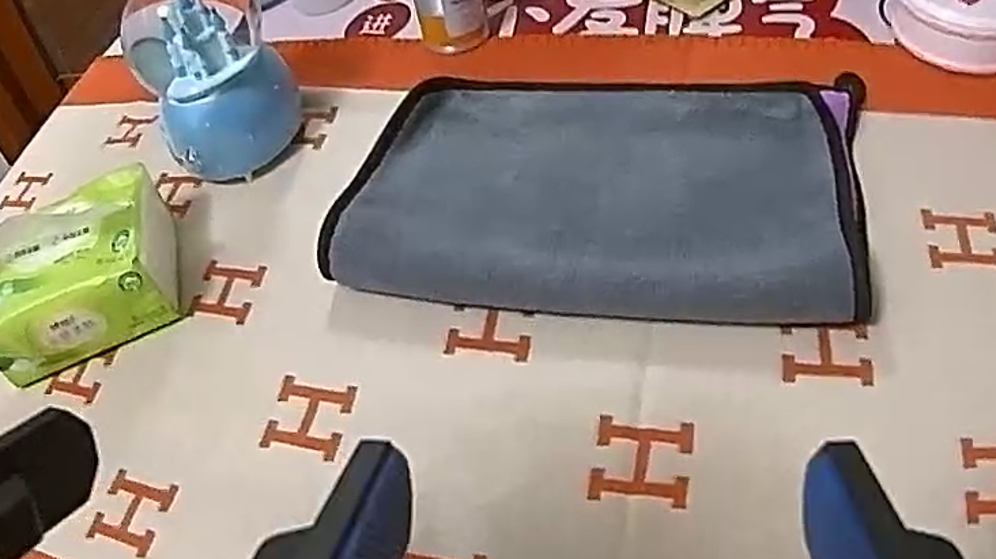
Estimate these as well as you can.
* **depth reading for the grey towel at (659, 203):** 46.8 cm
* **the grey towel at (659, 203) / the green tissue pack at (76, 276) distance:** 34.2 cm
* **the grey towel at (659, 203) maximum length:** 30.1 cm
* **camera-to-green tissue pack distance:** 41.0 cm
